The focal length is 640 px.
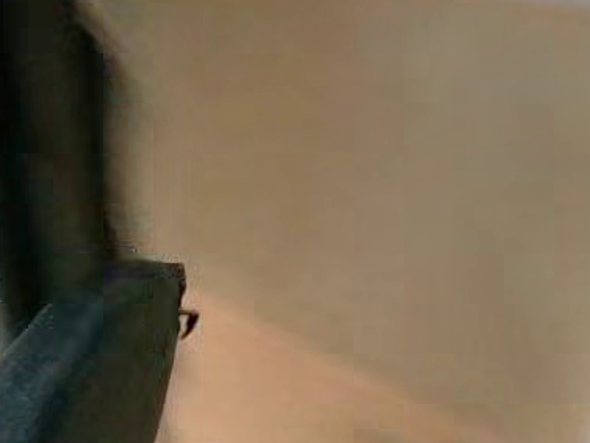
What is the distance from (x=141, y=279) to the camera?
0.279ft

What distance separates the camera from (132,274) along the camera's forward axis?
8.6 centimetres

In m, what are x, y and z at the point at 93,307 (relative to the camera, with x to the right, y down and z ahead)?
(-0.023, 0.010, 0.076)

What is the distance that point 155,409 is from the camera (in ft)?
0.298

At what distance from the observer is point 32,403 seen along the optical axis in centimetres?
6.4

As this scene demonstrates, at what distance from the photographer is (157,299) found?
89 mm

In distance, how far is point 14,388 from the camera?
6.5cm

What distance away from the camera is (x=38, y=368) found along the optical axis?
67 mm

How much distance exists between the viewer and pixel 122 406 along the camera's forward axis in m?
0.077

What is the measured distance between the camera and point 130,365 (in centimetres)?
8.0
